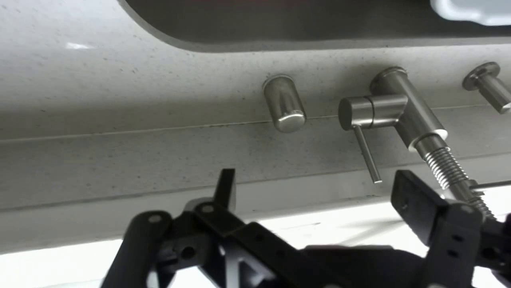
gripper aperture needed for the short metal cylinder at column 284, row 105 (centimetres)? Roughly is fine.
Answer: 4 centimetres
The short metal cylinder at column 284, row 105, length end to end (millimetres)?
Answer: 78 millimetres
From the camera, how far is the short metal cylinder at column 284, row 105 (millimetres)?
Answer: 363 millimetres
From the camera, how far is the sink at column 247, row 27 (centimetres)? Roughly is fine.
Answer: 38 centimetres
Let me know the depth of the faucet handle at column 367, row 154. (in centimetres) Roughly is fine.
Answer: 36 centimetres
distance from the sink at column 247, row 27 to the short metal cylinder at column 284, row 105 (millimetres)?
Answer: 113 millimetres
